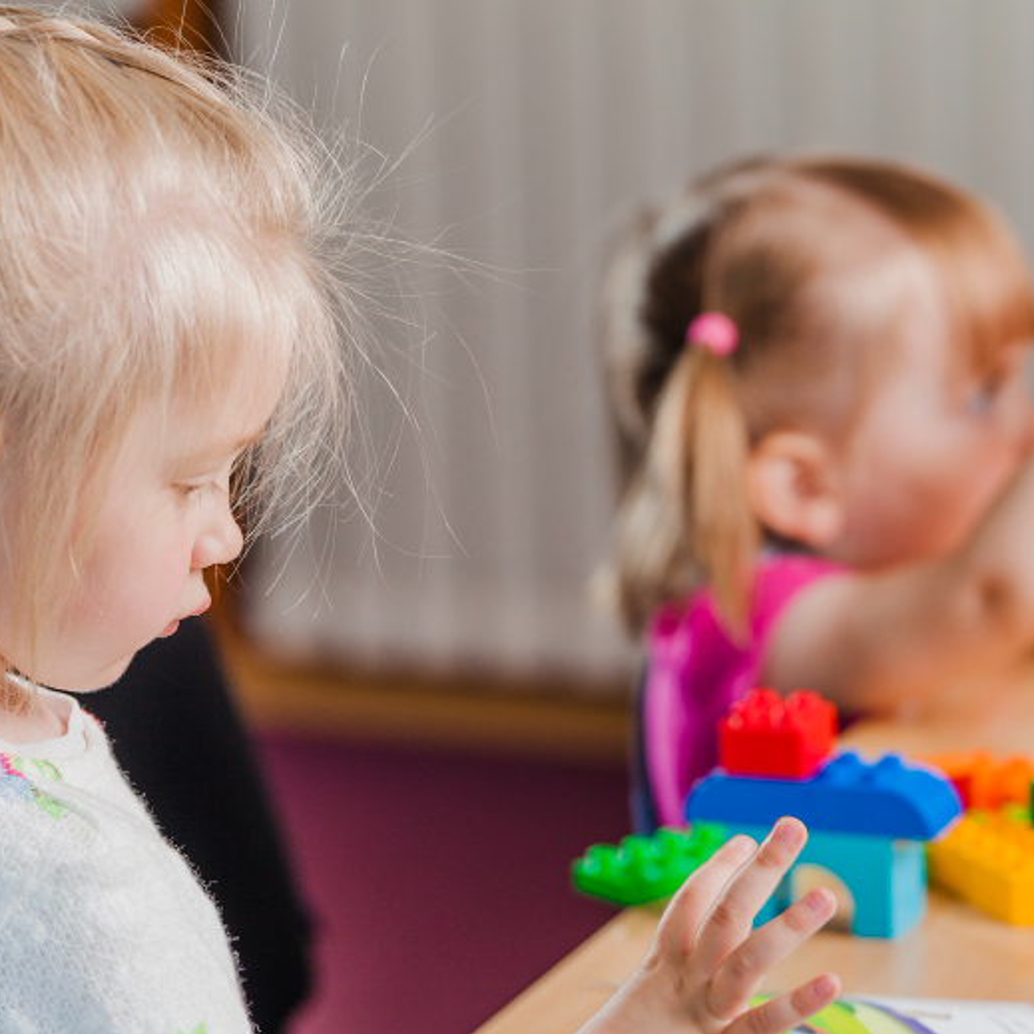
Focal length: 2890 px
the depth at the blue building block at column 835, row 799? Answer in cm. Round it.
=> Its depth is about 82 centimeters.
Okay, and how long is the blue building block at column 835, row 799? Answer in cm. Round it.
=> Looks like 8 centimeters.
